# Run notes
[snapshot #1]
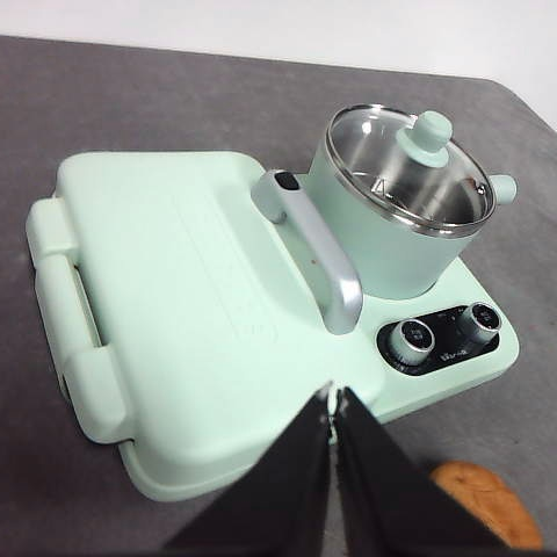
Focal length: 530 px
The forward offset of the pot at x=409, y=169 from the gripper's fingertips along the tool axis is 337 mm.
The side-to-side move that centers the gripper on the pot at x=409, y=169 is 62 mm right.
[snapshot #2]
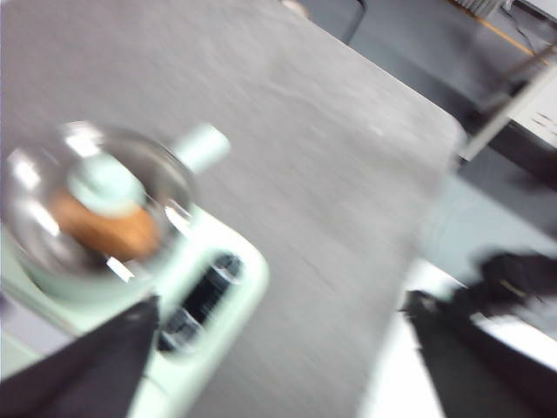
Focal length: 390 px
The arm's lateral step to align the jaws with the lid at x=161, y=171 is 121 mm left.
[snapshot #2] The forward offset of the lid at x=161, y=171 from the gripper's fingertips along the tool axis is 268 mm.
